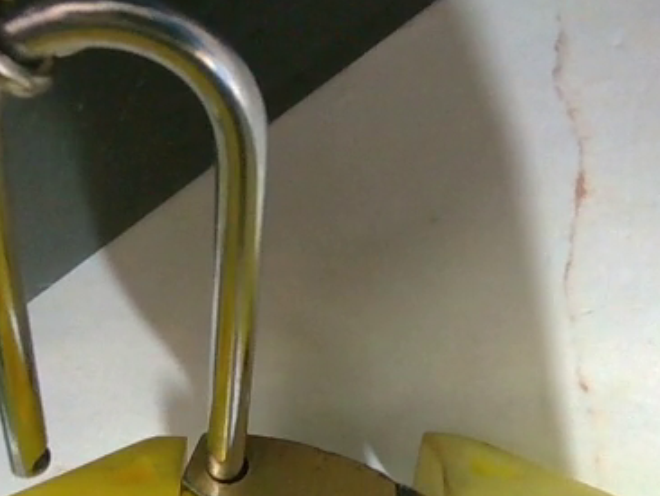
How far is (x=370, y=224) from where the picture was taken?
0.317 ft

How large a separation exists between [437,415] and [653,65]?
5.0 cm

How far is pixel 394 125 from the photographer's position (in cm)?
9.4

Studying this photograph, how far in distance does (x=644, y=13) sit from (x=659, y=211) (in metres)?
0.022

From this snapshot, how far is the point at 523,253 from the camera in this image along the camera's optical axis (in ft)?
0.287

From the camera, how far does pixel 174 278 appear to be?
0.371 feet

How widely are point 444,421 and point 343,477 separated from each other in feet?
0.056

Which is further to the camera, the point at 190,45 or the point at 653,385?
the point at 653,385

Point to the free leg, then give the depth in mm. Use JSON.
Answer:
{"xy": [2, 314], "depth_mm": 68}

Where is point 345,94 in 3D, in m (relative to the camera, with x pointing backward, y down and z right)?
(-0.097, -0.021, 0.002)

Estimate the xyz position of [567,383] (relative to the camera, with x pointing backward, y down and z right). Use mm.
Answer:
(-86, 16, 28)

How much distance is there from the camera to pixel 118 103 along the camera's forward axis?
0.263ft

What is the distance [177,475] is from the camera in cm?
8.1

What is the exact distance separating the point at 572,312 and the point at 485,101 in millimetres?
28

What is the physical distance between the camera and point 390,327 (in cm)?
9.6

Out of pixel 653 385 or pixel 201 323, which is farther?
pixel 201 323

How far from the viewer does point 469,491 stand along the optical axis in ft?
0.255

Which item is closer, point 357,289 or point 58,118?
point 58,118
